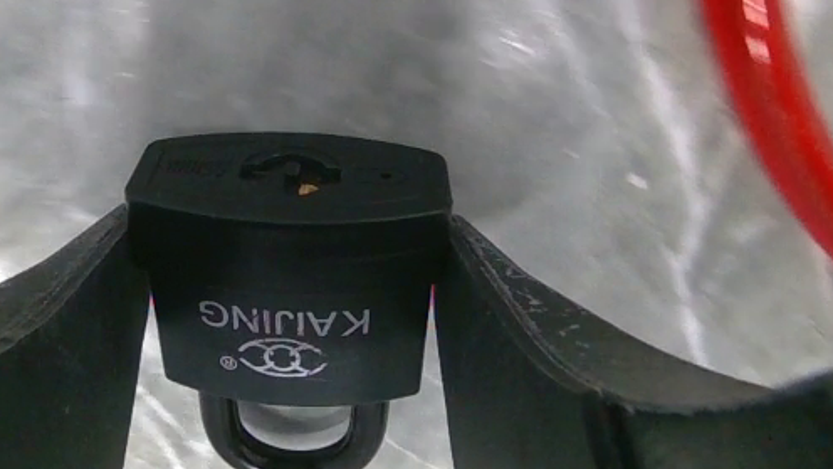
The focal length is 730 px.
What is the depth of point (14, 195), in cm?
15.2
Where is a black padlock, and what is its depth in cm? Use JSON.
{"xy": [288, 226], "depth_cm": 11.5}
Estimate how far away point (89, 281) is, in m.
0.101
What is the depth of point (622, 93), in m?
0.141
